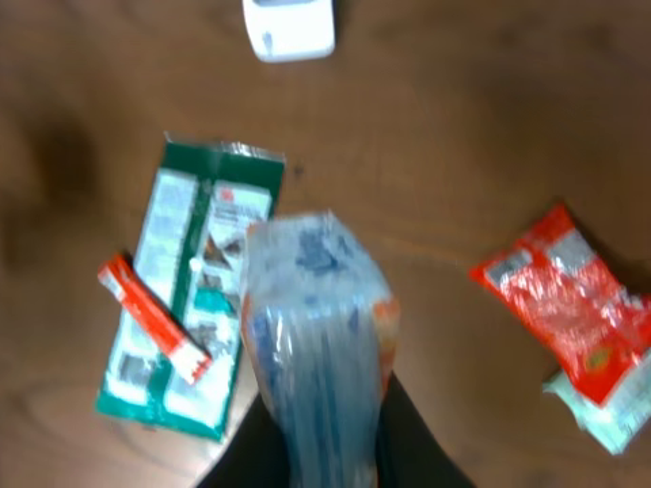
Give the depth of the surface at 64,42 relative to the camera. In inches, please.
approximately 20.4 inches
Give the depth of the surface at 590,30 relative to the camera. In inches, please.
approximately 18.5 inches
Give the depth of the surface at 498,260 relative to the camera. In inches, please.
approximately 17.1 inches
